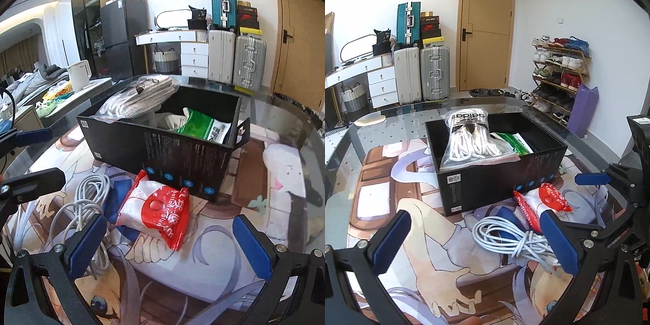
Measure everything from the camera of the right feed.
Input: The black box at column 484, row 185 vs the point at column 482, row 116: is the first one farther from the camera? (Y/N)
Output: N.
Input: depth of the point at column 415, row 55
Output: About 125.7 cm.
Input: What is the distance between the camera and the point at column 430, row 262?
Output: About 12.8 cm.
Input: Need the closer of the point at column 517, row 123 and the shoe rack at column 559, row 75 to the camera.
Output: The point at column 517, row 123.
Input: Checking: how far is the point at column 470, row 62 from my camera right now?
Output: About 199.7 cm.
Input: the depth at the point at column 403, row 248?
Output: About 13.4 cm.
